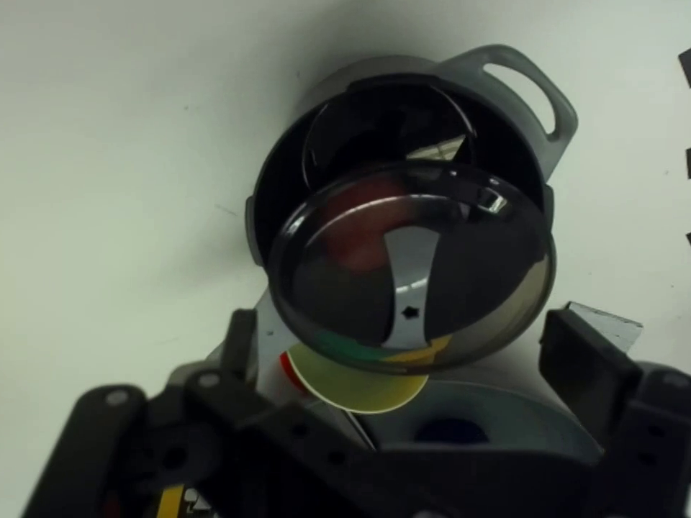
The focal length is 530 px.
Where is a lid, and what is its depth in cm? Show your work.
Position in the image: (412, 265)
Edges: (274, 302), (549, 232)
Apparent size = sqrt((549 - 274)^2 + (302 - 232)^2) = 284 px
Actual size ≈ 10.8 cm
Depth = focal length * actual size / apparent size = 530 * 10.8 / 284 = 20.2 cm
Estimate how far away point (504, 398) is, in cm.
35.9
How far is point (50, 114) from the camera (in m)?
0.281
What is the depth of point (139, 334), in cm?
36.1
